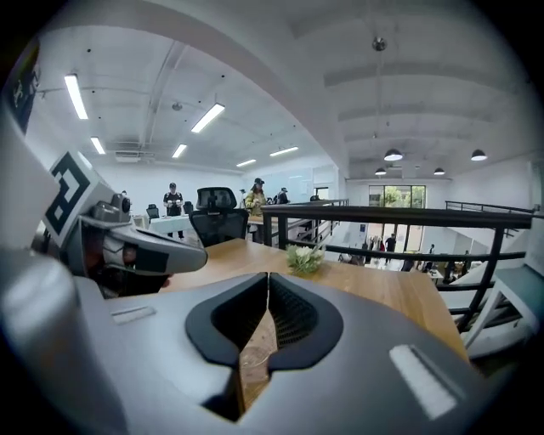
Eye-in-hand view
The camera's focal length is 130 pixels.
From the camera, how far is the point at [257, 109]? 3.14 m
I want to know how far the dark railing located at [383, 216] is from the camera. 0.51 m
Is the point at [259, 111] nearer to the point the photo was taken from than the point at [252, 196]? no
Which has the larger depth value, the point at [218, 194] or the point at [297, 251]? the point at [218, 194]
Compute the depth of the point at [188, 168] in camera coordinates. 5.27 m
